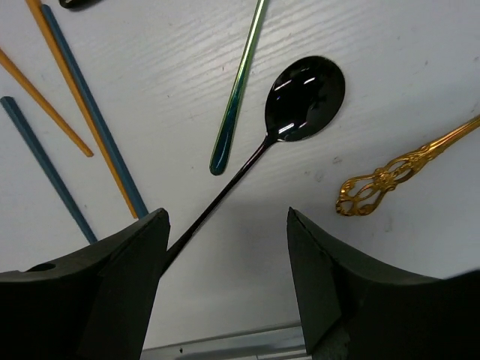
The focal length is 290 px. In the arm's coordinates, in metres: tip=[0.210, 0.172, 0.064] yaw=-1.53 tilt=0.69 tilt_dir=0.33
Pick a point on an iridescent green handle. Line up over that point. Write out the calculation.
Iridescent green handle: at (219, 161)
Going straight down, the gripper lands at: (249, 191)
Gap right in the picture ≈ -0.019 m
Gap up in the picture ≈ 0.020 m
Picture right, in the arm's axes = (cos(yaw), sin(yaw)) = (cos(-1.53), sin(-1.53)) = (0.041, -0.999)
Picture up, in the arm's axes = (-sin(yaw), cos(yaw)) = (0.999, 0.041)
Move = gap right × picture right + gap up × picture up = -0.019 × (0.041, -0.999) + 0.020 × (0.999, 0.041) = (0.019, 0.020) m
Goal = tip + move = (0.210, 0.172) + (0.019, 0.020) = (0.229, 0.192) m
Length of the move = √(0.019² + 0.020²) = 0.028 m
Lined up to begin with (within 0.02 m)? 0.028 ≥ 0.02, so no
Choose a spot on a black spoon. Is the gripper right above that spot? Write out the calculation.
Black spoon: at (305, 97)
Going straight down, the gripper lands at: (249, 191)
Gap right in the picture ≈ 0.035 m
Gap up in the picture ≈ 0.061 m
Picture right, in the arm's axes = (cos(yaw), sin(yaw)) = (cos(-1.53), sin(-1.53)) = (0.041, -0.999)
Picture up, in the arm's axes = (-sin(yaw), cos(yaw)) = (0.999, 0.041)
Move = gap right × picture right + gap up × picture up = 0.035 × (0.041, -0.999) + 0.061 × (0.999, 0.041) = (0.062, -0.032) m
Goal = tip + move = (0.210, 0.172) + (0.062, -0.032) = (0.272, 0.140) m
Length of the move = √(0.062² + (-0.032)²) = 0.070 m
Lined up (within 0.02 m)? 0.070 ≥ 0.02, so no
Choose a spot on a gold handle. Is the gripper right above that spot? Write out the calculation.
Gold handle: at (402, 168)
Going straight down, the gripper lands at: (249, 191)
Gap right in the picture ≈ 0.094 m
Gap up in the picture ≈ 0.020 m
Picture right, in the arm's axes = (cos(yaw), sin(yaw)) = (cos(-1.53), sin(-1.53)) = (0.041, -0.999)
Picture up, in the arm's axes = (-sin(yaw), cos(yaw)) = (0.999, 0.041)
Move = gap right × picture right + gap up × picture up = 0.094 × (0.041, -0.999) + 0.020 × (0.999, 0.041) = (0.024, -0.093) m
Goal = tip + move = (0.210, 0.172) + (0.024, -0.093) = (0.234, 0.079) m
Length of the move = √(0.024² + (-0.093)²) = 0.096 m
Lined up (within 0.02 m)? 0.096 ≥ 0.02, so no
